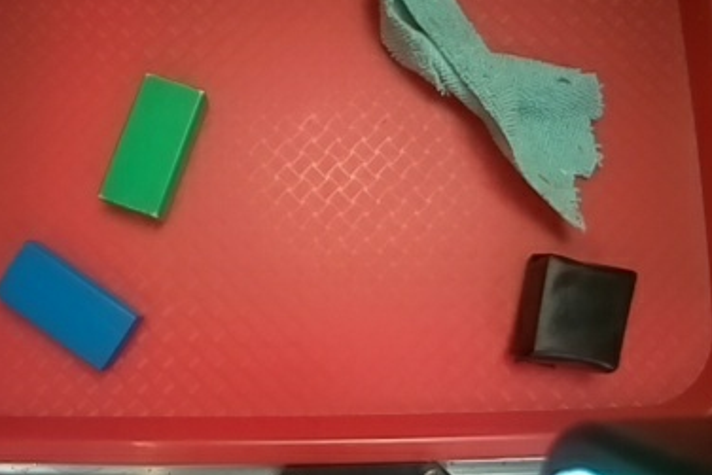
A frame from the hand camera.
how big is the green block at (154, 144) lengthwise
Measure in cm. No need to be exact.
6 centimeters
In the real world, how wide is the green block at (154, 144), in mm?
30 millimeters
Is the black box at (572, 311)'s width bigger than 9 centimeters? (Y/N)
N
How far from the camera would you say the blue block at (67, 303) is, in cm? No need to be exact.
27 centimeters
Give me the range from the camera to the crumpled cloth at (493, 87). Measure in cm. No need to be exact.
28 centimeters
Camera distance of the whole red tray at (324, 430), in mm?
268 millimeters
